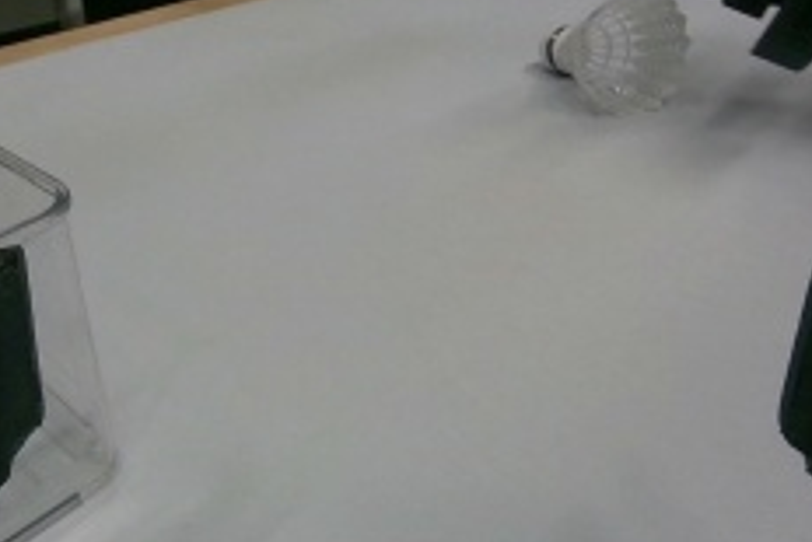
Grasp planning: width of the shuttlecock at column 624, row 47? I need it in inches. My estimate is 2.4 in.
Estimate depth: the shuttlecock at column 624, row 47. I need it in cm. 39.5 cm from the camera.
